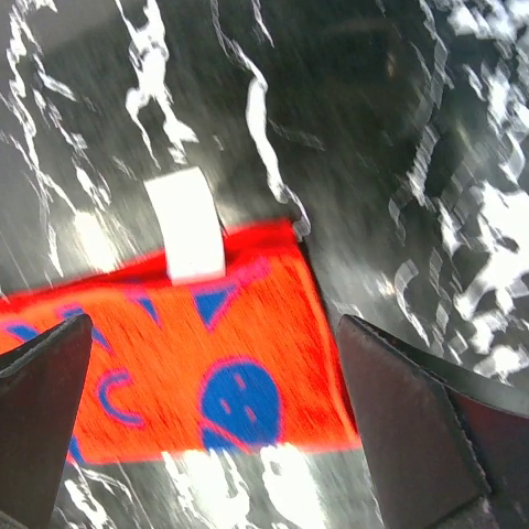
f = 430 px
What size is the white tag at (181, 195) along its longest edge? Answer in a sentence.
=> The longest measurement of the white tag at (181, 195) is around 5.2 centimetres.
